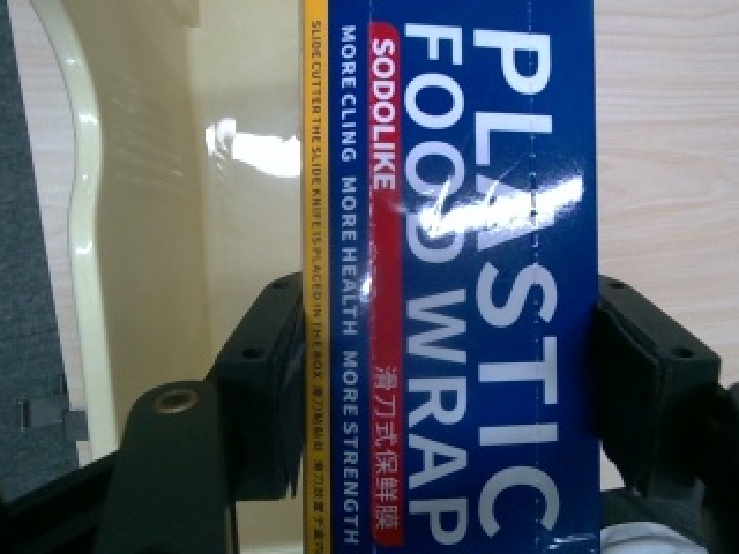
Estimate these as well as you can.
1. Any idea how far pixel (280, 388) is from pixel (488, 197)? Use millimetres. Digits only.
49
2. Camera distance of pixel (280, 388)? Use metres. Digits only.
0.074
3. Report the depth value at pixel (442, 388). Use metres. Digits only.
0.087
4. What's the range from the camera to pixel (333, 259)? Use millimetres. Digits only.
88
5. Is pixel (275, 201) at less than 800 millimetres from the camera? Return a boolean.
true
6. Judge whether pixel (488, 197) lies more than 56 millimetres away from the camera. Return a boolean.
true
